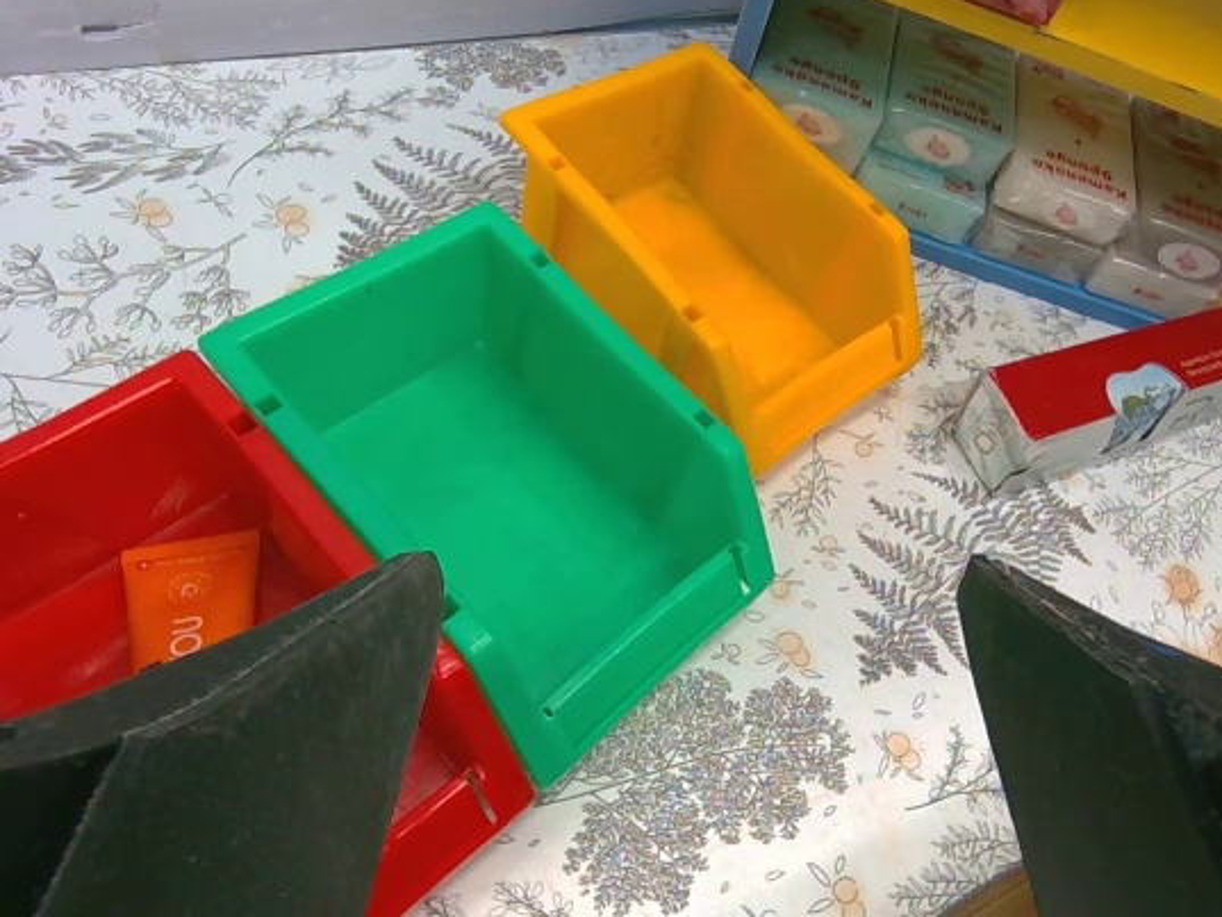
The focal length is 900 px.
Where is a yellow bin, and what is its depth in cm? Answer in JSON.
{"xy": [752, 267], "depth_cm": 46.4}
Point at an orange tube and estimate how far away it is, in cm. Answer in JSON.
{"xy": [190, 588], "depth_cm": 31.1}
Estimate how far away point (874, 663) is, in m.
0.378
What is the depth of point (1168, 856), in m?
0.084
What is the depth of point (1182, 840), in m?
0.081
